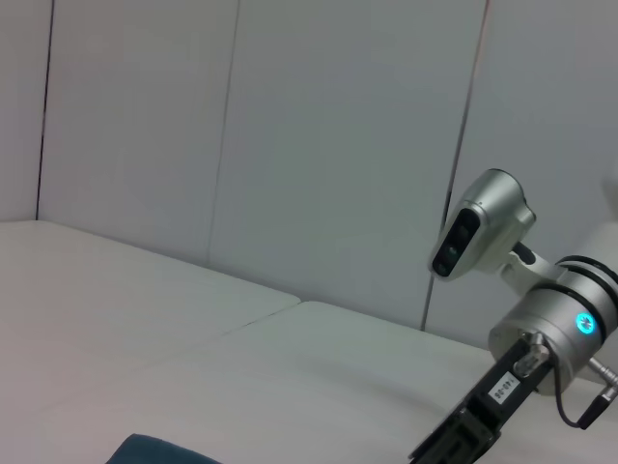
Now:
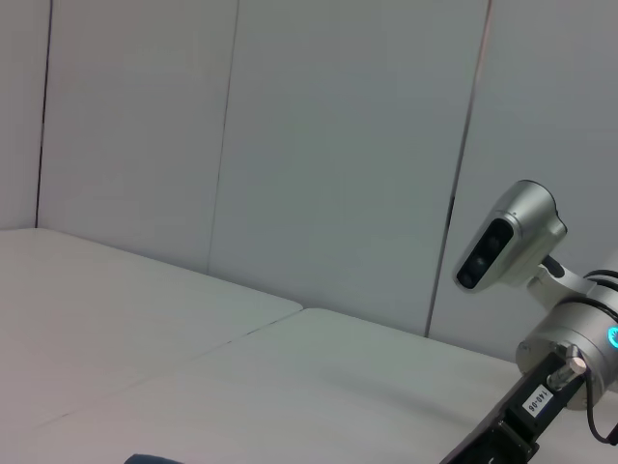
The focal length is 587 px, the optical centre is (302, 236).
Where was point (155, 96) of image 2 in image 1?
[156, 89]
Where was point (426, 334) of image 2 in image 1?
[422, 328]
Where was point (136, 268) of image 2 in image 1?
[136, 260]
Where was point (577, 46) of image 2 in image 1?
[574, 43]
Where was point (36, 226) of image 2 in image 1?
[36, 218]
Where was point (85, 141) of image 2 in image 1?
[86, 134]
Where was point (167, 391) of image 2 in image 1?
[165, 378]
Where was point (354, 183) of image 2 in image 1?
[352, 177]
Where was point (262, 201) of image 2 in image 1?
[261, 195]
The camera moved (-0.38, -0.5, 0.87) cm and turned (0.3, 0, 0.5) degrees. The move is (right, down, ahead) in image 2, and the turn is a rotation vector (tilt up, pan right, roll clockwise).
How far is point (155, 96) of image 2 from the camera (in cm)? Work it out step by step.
Match in image 1: (156, 89)
Lens distortion: small
Without the rotation = (156, 89) rotated by (-0.3, 0, -0.5) degrees = (155, 94)
Parallax in y = 94 - 96 = -2 px, too small to triangulate
Depth by eye ≈ 101.5 cm
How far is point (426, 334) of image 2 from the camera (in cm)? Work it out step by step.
Match in image 1: (422, 328)
Lens distortion: small
Without the rotation = (422, 328) rotated by (-0.3, 0, -0.5) degrees = (423, 330)
Parallax in y = 330 - 334 = -4 px, too small to triangulate
Depth by eye ≈ 85.2 cm
